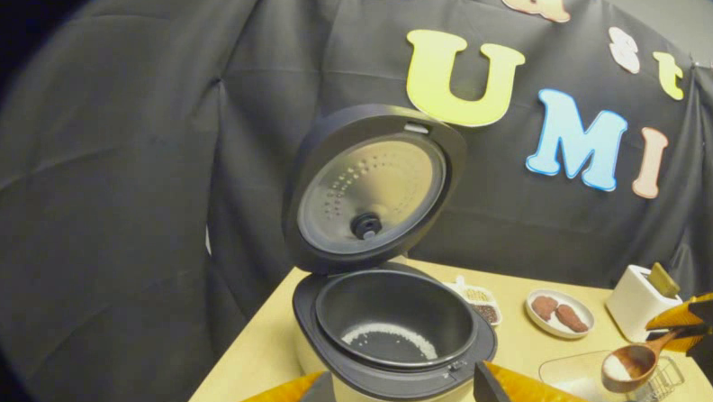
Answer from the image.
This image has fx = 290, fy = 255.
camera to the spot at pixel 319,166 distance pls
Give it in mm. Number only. 309
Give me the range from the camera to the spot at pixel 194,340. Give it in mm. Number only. 720
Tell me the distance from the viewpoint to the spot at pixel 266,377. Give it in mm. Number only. 370
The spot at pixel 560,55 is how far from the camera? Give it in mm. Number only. 651
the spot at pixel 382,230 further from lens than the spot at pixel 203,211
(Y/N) N
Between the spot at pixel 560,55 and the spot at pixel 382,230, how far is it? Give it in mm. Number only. 879
